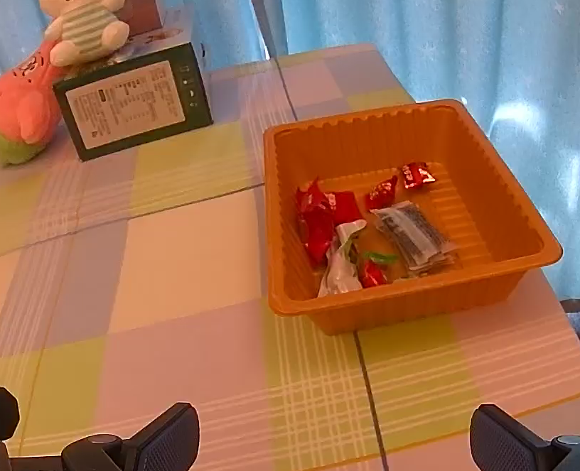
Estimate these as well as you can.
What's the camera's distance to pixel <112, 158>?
About 71.9 cm
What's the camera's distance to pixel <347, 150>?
About 56.8 cm
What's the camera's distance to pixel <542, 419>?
About 32.3 cm
